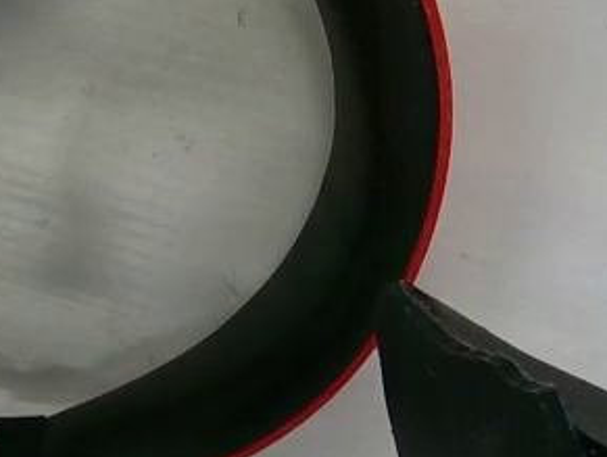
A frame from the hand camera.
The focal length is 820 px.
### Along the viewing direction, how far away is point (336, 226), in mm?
186 millimetres

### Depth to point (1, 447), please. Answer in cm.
18.3 centimetres

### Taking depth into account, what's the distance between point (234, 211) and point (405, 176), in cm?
4.5 centimetres

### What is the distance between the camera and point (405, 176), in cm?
17.1 centimetres

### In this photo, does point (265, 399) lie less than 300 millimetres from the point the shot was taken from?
yes

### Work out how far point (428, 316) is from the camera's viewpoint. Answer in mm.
138 millimetres

